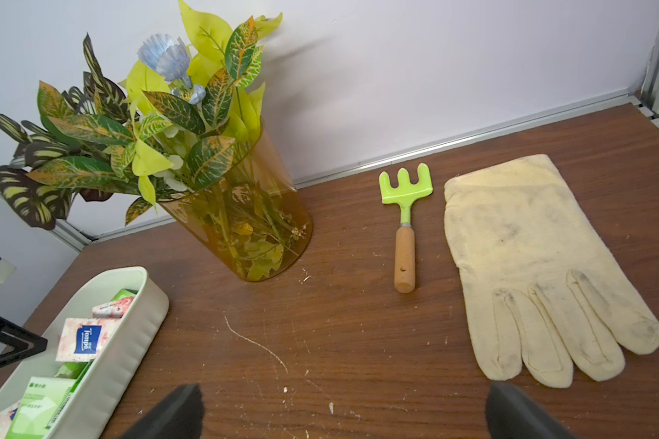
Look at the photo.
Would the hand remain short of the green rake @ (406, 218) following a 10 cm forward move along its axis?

Yes.

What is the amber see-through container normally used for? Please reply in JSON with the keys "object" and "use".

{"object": "vase", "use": "holding and displaying flowers or foliage"}

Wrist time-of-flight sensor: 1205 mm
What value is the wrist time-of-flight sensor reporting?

It reads 1205 mm.

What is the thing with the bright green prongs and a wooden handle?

It is a small hand rake, the kind used for gardening.

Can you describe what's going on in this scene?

A brown wood-grain surface against a pale wall holds a vase of leafy stems, a small gardening tool and a cream-coloured glove. A white container with small packets in it sits at the left. There are a few bits of debris scattered on the surface, and dark gripper tips show along the bottom edge.

